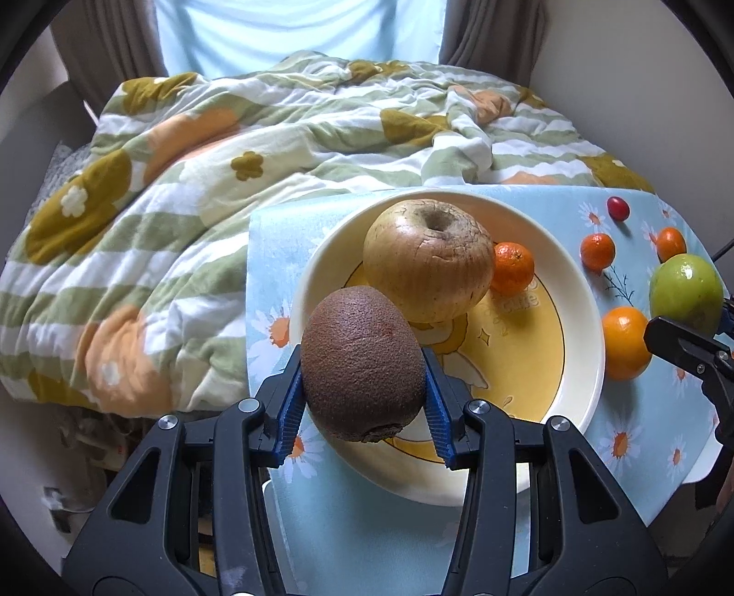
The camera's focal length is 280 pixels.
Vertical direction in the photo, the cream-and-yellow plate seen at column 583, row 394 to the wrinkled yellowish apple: up.
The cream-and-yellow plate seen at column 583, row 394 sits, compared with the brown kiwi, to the right in the photo.
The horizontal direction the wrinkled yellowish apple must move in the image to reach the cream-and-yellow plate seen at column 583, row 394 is right.
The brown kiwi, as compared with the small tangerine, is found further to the left in the image.
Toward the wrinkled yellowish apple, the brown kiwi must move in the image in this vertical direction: up.
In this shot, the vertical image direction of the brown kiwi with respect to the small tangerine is down.
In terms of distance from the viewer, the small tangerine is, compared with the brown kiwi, farther.
